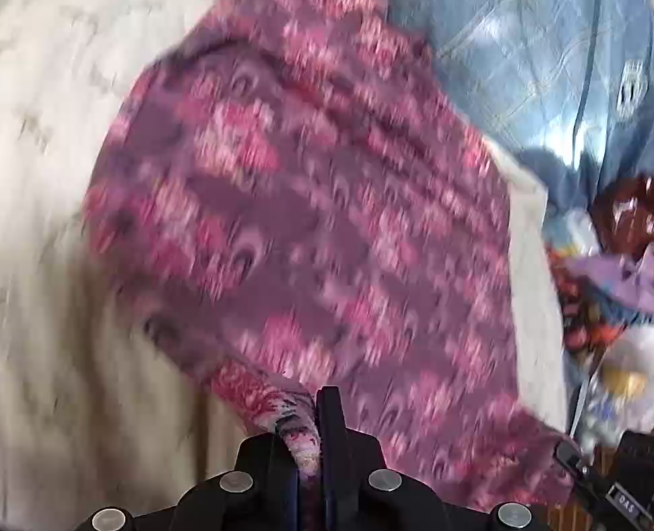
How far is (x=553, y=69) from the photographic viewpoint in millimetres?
488

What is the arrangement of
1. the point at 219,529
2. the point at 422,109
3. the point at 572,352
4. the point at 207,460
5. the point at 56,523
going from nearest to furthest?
the point at 219,529
the point at 56,523
the point at 207,460
the point at 422,109
the point at 572,352

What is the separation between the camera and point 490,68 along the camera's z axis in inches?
19.08

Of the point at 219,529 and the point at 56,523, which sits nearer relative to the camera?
the point at 219,529

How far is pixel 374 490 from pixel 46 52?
200 mm

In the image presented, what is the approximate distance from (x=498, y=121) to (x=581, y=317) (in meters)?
0.445

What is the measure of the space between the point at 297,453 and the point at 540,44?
59.4 centimetres

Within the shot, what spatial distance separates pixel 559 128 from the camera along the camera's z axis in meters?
0.562

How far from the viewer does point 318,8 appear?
13.12 inches

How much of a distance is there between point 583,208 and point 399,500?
34.26 inches

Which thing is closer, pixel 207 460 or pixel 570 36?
pixel 207 460

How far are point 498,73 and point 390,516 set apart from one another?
1.875ft

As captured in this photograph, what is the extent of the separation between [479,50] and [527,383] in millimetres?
436

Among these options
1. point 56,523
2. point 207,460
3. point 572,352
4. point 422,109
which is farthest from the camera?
point 572,352

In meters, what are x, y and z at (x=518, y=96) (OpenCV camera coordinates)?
(0.277, -0.245, 0.521)

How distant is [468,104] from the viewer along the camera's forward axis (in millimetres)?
523

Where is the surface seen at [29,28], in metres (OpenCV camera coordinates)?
(-0.131, -0.111, 0.130)

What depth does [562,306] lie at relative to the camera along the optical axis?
748mm

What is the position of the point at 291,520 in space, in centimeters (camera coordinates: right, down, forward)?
(-0.6, 4.5, 6.3)

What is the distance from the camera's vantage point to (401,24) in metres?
0.419

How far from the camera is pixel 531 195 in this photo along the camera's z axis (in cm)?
64.2

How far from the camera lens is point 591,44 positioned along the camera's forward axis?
466 millimetres

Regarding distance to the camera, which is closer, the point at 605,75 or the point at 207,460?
the point at 207,460
